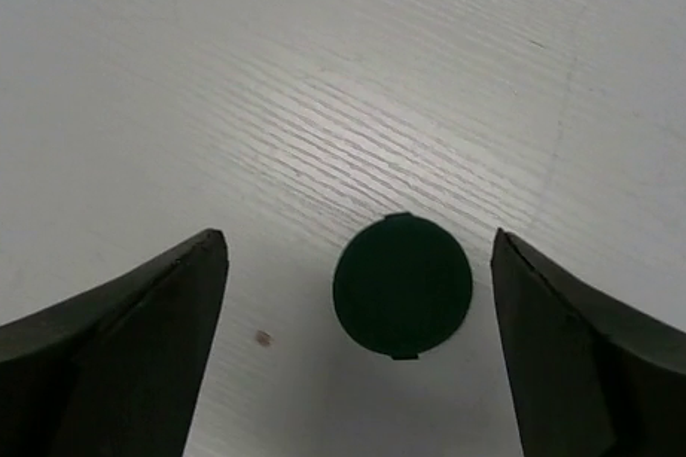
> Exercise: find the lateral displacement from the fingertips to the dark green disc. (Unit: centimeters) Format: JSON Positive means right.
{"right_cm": 1.4}
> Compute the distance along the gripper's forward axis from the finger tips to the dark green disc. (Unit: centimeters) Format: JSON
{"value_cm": 3.3}
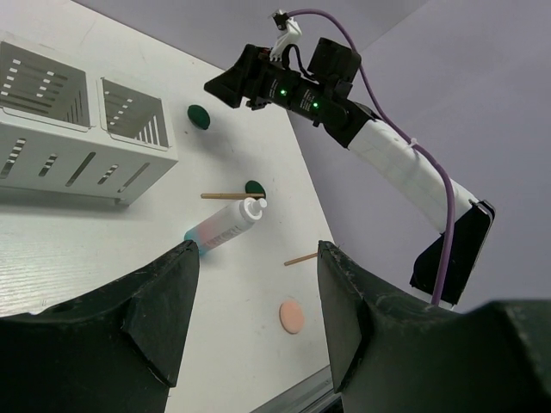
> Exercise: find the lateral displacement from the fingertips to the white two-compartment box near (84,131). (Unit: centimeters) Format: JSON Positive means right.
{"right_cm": -17.8}
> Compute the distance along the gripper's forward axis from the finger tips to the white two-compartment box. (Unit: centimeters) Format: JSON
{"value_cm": 18.7}
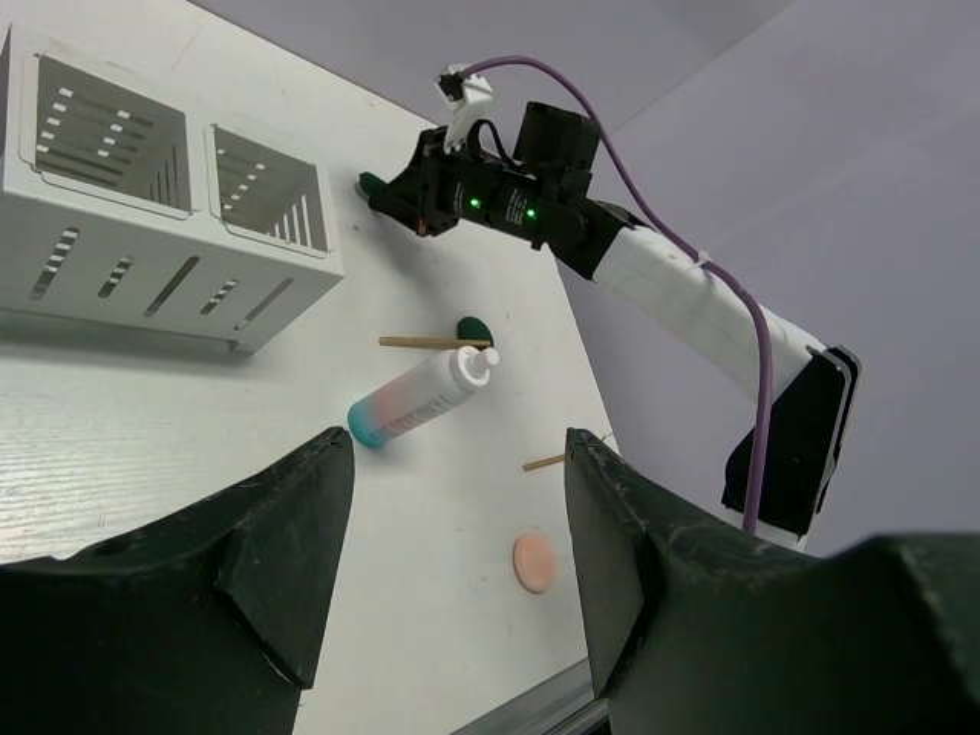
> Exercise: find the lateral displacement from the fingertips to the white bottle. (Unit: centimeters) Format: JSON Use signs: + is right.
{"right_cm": -2.5}
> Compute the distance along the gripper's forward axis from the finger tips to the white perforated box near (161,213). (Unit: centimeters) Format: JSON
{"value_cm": 18.8}
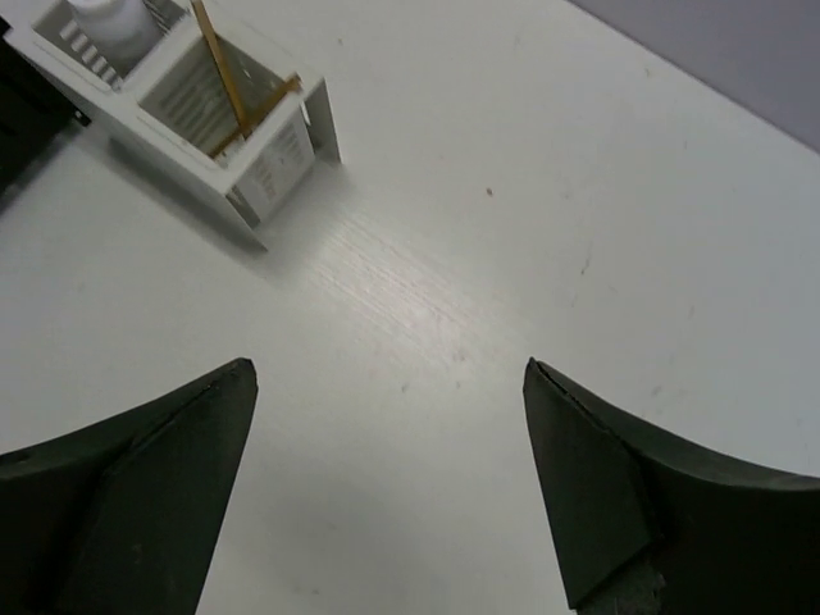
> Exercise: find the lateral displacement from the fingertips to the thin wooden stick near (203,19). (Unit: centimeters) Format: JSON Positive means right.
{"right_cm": -13.5}
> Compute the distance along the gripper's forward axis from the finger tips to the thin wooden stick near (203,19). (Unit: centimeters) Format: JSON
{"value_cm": 28.3}
